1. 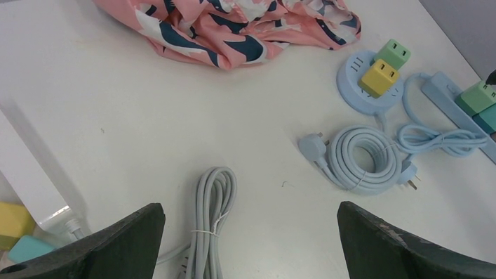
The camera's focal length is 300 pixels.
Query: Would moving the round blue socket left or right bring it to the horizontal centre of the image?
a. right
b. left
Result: b
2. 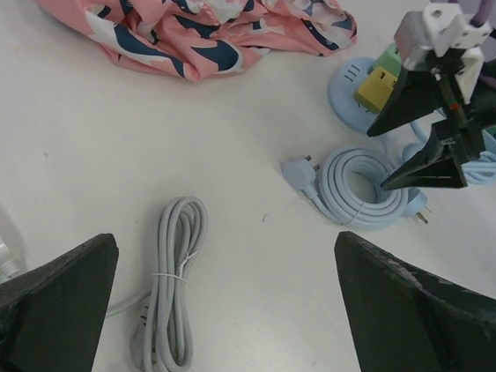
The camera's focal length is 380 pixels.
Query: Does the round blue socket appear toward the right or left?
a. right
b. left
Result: a
